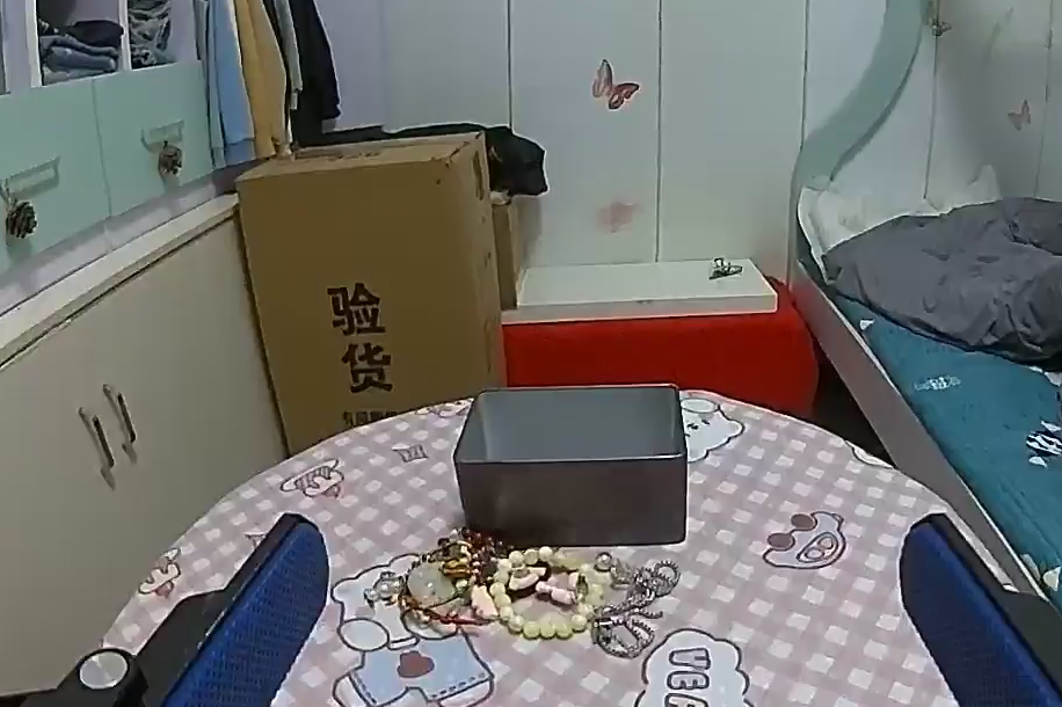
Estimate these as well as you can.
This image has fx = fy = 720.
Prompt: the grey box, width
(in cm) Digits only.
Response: 14.1

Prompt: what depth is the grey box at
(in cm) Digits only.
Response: 42.5

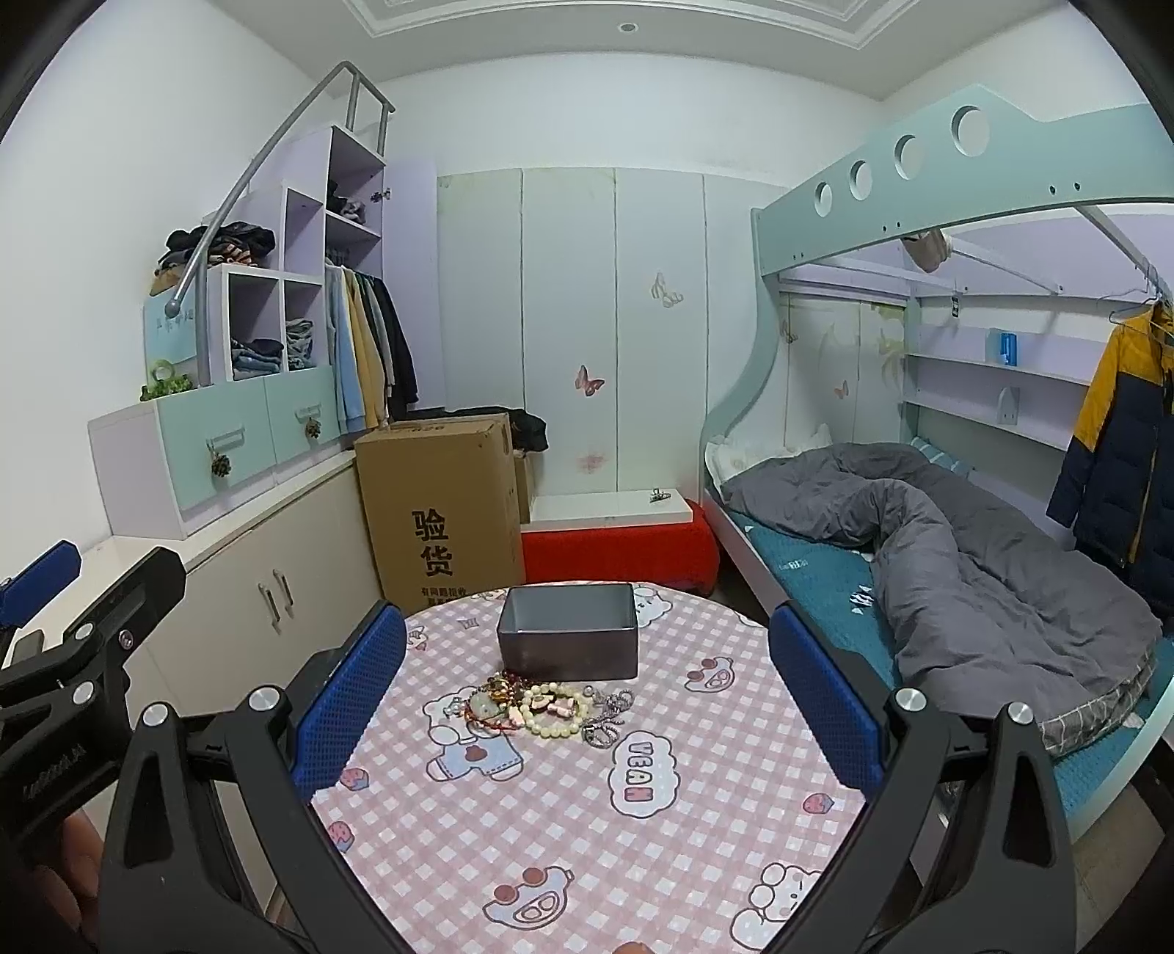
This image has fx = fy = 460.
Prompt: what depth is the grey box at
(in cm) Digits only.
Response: 43.5

